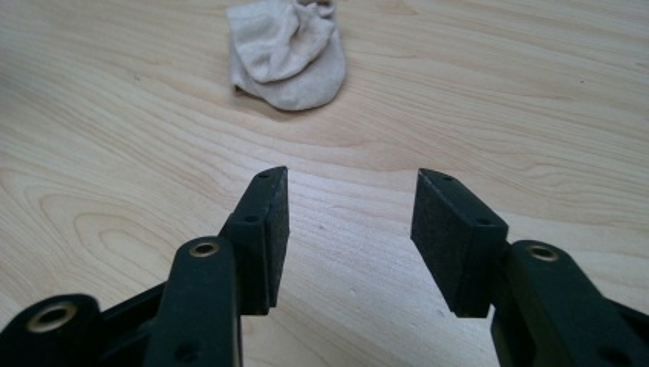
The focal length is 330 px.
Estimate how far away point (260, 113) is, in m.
0.23
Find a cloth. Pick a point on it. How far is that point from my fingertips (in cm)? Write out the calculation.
Where the fingertips would meet: at (350, 208), depth ≈ 11.2 cm
Cloth: at (286, 57), depth ≈ 22.0 cm
Ahead = object depth - fingertip depth = 22.0 - 11.2 = 10.8 cm
Right of the fingertips ≈ -3.3 cm
Down from the fingertips ≈ -9.3 cm
Total distance = sqrt(ahead^2 + right^2 + down^2) = sqrt(10.8^2 + (-3.3)^2 + (-9.3)^2) = 14.6 cm
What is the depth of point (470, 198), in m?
0.09
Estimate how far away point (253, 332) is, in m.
0.15
